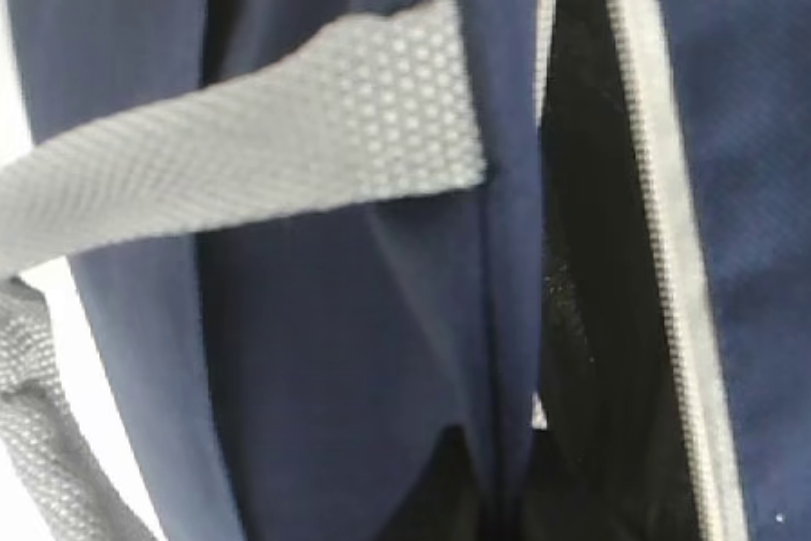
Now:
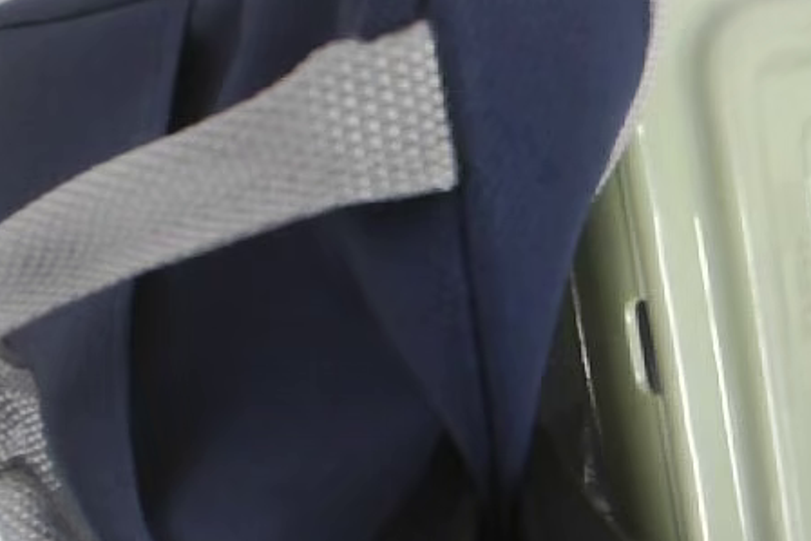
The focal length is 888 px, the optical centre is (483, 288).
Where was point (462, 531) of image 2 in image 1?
on the gripper
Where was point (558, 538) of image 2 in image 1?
on the gripper
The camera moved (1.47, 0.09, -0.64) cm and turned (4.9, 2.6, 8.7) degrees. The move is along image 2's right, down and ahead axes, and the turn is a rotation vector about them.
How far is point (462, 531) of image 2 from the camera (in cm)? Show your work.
In image 1: it moves with the camera, so can't triangulate
Depth by eye ≈ 8.8 cm
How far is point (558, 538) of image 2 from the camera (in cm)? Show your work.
In image 1: it moves with the camera, so can't triangulate
Depth by eye ≈ 8.8 cm
